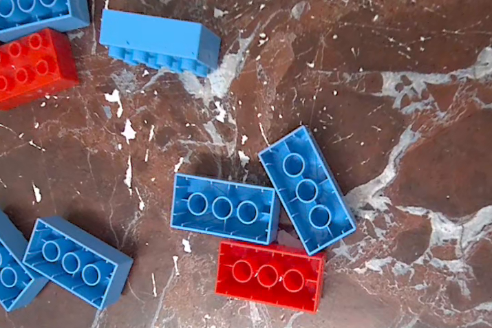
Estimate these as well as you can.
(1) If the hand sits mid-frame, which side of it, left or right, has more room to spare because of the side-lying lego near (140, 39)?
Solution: Right
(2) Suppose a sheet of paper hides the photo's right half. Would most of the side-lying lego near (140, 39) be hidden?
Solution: No
